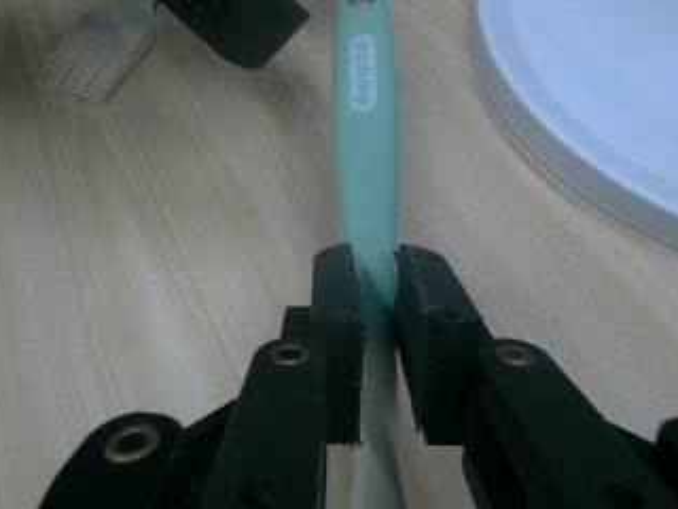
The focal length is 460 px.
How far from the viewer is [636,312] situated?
130 millimetres

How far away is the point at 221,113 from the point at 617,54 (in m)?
0.142

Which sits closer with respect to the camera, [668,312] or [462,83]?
[668,312]

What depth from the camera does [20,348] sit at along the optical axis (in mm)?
133

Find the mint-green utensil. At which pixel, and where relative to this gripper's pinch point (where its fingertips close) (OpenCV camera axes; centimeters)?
(367, 138), offset (-0.1, -3.2, -1.2)

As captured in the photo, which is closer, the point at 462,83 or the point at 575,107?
the point at 575,107

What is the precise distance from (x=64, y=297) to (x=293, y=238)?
73mm

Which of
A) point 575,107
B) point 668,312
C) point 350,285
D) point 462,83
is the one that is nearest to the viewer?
point 350,285

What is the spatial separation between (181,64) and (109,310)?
0.338ft

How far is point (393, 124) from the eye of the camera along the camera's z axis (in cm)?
10.3

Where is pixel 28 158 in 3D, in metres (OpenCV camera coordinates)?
(-0.113, -0.035, 0.165)

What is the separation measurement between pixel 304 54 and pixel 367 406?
144 mm

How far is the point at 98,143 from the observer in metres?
0.167

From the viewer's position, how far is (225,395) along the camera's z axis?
125 millimetres

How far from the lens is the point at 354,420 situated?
0.072 meters

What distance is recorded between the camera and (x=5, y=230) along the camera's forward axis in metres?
0.152

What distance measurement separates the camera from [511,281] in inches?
5.34

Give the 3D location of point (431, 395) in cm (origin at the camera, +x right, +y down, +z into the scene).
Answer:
(1.4, 2.2, 7.1)
